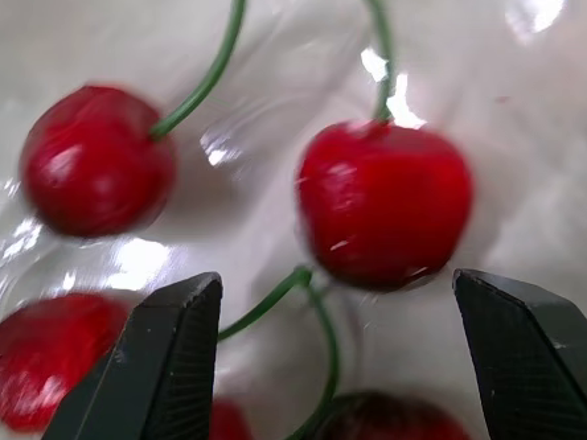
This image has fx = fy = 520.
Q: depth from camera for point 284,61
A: About 4.3 in
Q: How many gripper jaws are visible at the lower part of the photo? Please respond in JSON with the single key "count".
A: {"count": 2}
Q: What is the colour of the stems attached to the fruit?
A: Green
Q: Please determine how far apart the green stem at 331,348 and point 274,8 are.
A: About 2.8 in
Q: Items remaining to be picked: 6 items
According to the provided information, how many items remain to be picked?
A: There are 6 items remaining to be picked.
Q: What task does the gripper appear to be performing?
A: The gripper appears to be reaching to pick up cherries.
